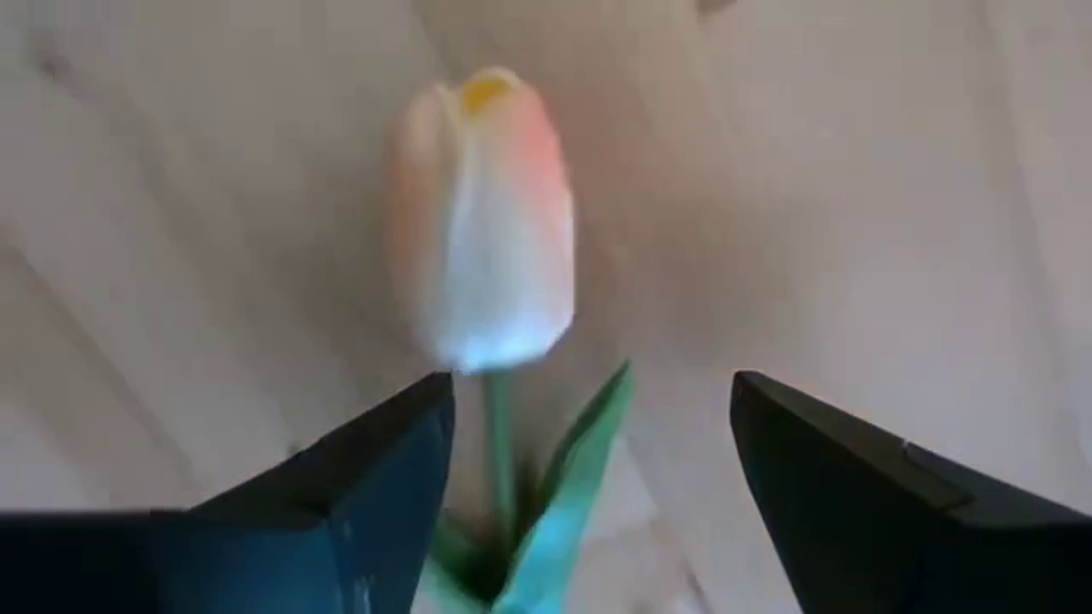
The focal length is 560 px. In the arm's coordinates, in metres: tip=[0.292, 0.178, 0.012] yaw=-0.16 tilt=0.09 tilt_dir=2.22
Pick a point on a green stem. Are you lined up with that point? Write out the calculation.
Green stem: at (495, 382)
Spot straight below the gripper: (596, 361)
Gap right in the image: about -0.023 m
Gap up in the image: about -0.006 m
Image right, in the arm's axes = (cos(yaw), sin(yaw)) = (cos(-0.16), sin(-0.16)) = (0.987, -0.159)
Image up, in the arm's axes = (-sin(yaw), cos(yaw)) = (0.159, 0.987)
Move = gap right * image right + gap up * image up = -0.023 * (0.987, -0.159) + (-0.006) * (0.159, 0.987) = (-0.024, -0.002) m
New position = tip + move = (0.292, 0.178) + (-0.024, -0.002) = (0.268, 0.176) m
Distance to move = sqrt((-0.024)^2 + (-0.002)^2) = 0.024 m
Lined up (within 0.02 m)? 0.024 >= 0.02, so no
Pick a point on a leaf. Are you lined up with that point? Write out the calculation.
Leaf: at (570, 461)
Spot straight below the gripper: (596, 361)
Gap right in the image: about -0.005 m
Gap up in the image: about -0.024 m
Image right, in the arm's axes = (cos(yaw), sin(yaw)) = (cos(-0.16), sin(-0.16)) = (0.987, -0.159)
Image up, in the arm's axes = (-sin(yaw), cos(yaw)) = (0.159, 0.987)
Move = gap right * image right + gap up * image up = -0.005 * (0.987, -0.159) + (-0.024) * (0.159, 0.987) = (-0.009, -0.023) m
New position = tip + move = (0.292, 0.178) + (-0.009, -0.023) = (0.283, 0.155) m
Distance to move = sqrt((-0.009)^2 + (-0.023)^2) = 0.025 m
Lined up (within 0.02 m)? 0.025 >= 0.02, so no
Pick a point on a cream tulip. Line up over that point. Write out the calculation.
Cream tulip: at (480, 231)
Spot straight below the gripper: (596, 361)
Gap right in the image: about -0.022 m
Gap up in the image: about 0.033 m
Image right, in the arm's axes = (cos(yaw), sin(yaw)) = (cos(-0.16), sin(-0.16)) = (0.987, -0.159)
Image up, in the arm's axes = (-sin(yaw), cos(yaw)) = (0.159, 0.987)
Move = gap right * image right + gap up * image up = -0.022 * (0.987, -0.159) + 0.033 * (0.159, 0.987) = (-0.016, 0.036) m
New position = tip + move = (0.292, 0.178) + (-0.016, 0.036) = (0.276, 0.214) m
Distance to move = sqrt((-0.016)^2 + 0.036^2) = 0.039 m
Lined up before moving (within 0.02 m)? 0.039 >= 0.02, so no
